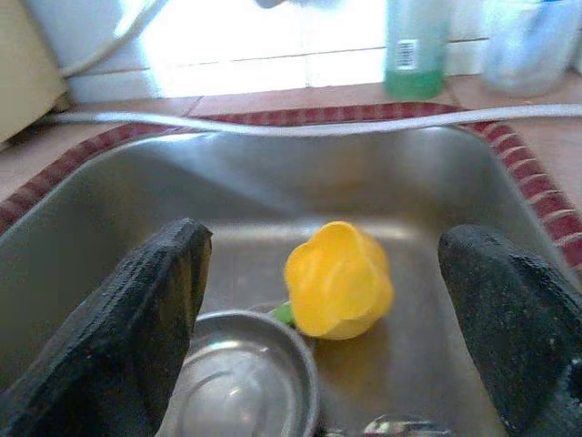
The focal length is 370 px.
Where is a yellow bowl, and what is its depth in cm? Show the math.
Pixel: (337, 279)
Edges: (327, 223), (349, 339)
Apparent size = sqrt((349 - 327)^2 + (339 - 223)^2) = 118 px
True size ≈ 10.3 cm
Depth = focal length * true size / apparent size = 370 * 10.3 / 118 = 32.3 cm
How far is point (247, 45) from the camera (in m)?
0.417
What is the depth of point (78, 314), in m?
0.061
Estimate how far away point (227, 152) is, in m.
0.395
